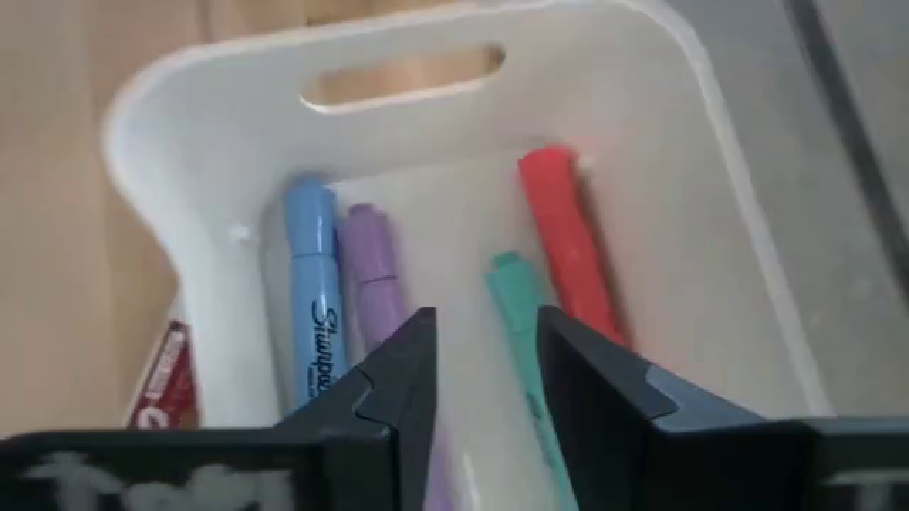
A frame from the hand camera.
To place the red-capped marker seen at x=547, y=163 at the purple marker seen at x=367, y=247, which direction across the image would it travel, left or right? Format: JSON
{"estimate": "left"}
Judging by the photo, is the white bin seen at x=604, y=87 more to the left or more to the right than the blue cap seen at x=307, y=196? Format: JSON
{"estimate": "right"}
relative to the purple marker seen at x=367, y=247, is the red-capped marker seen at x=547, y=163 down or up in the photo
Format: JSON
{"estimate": "up"}
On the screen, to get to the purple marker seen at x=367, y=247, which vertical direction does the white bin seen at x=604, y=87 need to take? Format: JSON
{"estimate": "down"}
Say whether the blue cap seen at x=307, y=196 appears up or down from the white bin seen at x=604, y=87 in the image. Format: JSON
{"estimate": "down"}
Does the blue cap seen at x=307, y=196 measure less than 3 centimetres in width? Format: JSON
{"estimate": true}
